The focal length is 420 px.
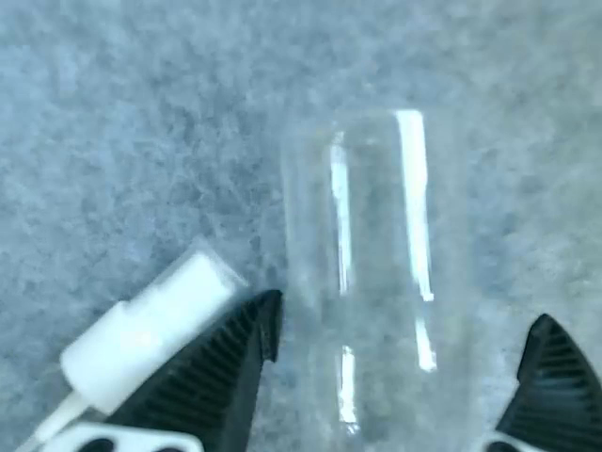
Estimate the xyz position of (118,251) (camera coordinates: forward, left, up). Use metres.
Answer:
(0.110, 0.050, -0.006)

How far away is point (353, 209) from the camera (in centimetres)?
11.9

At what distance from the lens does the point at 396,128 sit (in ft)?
0.397

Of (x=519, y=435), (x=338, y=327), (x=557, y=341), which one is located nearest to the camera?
(x=519, y=435)

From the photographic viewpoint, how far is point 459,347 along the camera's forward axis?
0.123 meters

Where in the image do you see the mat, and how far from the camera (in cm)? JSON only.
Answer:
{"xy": [112, 113], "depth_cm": 11.0}

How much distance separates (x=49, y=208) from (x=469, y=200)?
0.372 ft

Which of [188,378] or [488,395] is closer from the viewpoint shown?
[188,378]

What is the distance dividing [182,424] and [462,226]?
0.292 ft

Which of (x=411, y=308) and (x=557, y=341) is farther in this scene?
(x=411, y=308)

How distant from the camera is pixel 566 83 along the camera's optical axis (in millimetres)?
129

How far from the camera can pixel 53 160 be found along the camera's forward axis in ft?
0.353

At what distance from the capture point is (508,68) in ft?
0.414

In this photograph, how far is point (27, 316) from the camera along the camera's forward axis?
106 millimetres

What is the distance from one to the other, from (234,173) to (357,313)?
2.02 inches

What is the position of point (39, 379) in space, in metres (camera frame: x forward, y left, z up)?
(0.107, 0.069, -0.038)

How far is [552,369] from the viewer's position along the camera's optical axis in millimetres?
89

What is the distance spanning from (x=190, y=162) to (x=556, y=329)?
100 mm
